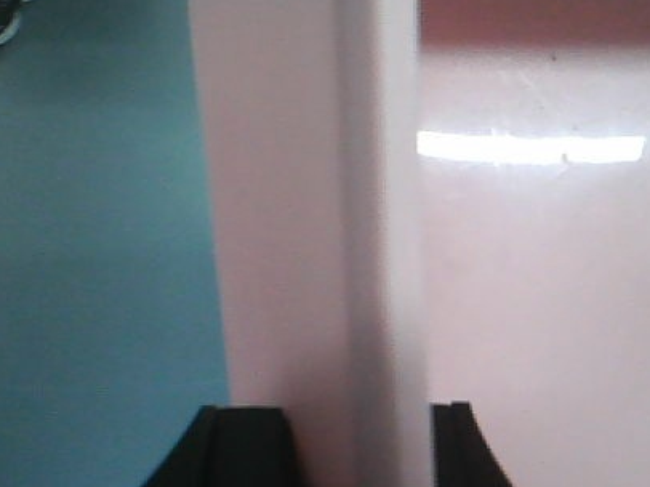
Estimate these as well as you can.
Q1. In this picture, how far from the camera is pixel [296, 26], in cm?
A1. It's about 11.0 cm away.

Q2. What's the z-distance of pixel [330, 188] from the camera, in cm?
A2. It's 10.0 cm away.

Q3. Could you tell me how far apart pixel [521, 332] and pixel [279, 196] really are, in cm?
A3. I'd say 11.3 cm.

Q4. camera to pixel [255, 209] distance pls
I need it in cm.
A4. 13.7 cm from the camera.

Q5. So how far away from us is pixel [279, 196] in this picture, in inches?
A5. It's 4.8 in away.

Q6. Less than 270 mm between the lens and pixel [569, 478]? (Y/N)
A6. Y

